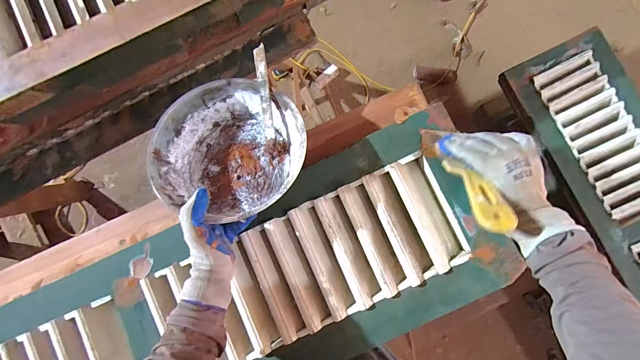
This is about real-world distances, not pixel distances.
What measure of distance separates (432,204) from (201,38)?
0.472 m

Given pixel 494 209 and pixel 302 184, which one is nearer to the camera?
pixel 494 209

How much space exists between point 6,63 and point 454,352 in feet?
4.841

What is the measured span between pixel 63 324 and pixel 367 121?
1.843 feet

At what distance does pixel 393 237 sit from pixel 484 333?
105.2 centimetres

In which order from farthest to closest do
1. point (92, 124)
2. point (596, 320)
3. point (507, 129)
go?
point (507, 129) > point (92, 124) > point (596, 320)

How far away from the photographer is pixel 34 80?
44.6 cm

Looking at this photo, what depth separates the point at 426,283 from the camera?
0.450 m

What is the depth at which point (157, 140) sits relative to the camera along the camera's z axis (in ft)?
1.393

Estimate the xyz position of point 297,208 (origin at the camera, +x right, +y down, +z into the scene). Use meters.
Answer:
(-0.034, 0.043, 0.463)

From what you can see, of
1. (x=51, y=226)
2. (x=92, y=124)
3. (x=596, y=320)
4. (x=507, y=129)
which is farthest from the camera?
(x=51, y=226)

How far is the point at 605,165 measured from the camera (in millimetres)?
826

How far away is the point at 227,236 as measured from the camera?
1.462ft

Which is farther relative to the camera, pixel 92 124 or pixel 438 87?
pixel 438 87

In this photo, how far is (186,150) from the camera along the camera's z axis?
1.550 feet

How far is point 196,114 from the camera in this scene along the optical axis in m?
0.470

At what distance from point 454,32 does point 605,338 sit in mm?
1309

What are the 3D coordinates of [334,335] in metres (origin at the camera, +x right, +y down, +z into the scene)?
(0.022, 0.227, 0.450)

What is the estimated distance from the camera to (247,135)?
48.4 cm

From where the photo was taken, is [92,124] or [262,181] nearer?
[262,181]

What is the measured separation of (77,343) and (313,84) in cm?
110.3

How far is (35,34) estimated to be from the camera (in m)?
0.456

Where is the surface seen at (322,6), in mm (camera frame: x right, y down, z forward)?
(11, -747, 1329)
